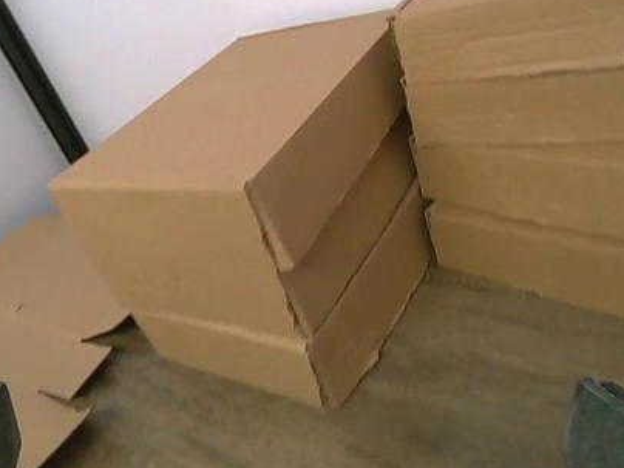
Question: Let me know the depth of the point at 604,0. (Unit: inches)
Answer: 13.4 inches from the camera.

Question: Is it more than 6.5 inches from the camera to the point at 149,232? Return a boolean.
Answer: true

Question: which one closer to camera, the point at 309,439 or the point at 459,286?
Answer: The point at 309,439, it seems.

Question: Estimate how far from the lens the point at 332,99 is. (Unit: inches)
Answer: 15.5 inches or so.

Question: What's the as-the-crow-flies distance from the point at 227,453 to the point at 459,286, in inches?
Answer: It comes to 8.4 inches.

